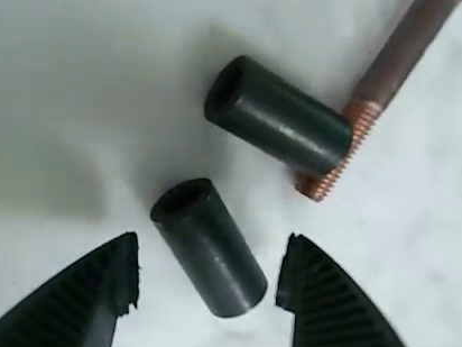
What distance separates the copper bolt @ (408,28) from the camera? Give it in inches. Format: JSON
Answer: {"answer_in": 5.9}
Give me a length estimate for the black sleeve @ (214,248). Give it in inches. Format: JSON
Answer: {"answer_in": 1.6}
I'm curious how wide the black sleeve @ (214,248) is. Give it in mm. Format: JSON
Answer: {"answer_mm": 19}
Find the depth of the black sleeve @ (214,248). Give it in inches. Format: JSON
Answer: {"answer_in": 5.4}
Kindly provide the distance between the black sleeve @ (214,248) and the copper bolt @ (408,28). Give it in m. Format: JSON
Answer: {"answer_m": 0.086}
